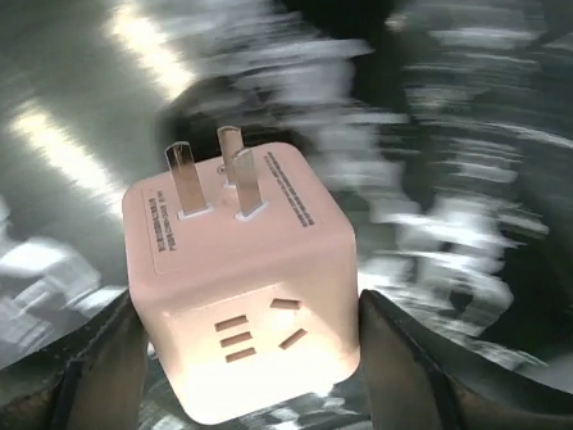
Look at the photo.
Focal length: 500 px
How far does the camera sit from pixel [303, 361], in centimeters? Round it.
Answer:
14
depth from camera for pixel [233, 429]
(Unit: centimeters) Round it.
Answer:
29
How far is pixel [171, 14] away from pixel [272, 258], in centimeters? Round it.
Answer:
8
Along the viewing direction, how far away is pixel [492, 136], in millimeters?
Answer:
163
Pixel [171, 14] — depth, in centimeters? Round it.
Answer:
14
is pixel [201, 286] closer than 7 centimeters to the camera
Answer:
No.
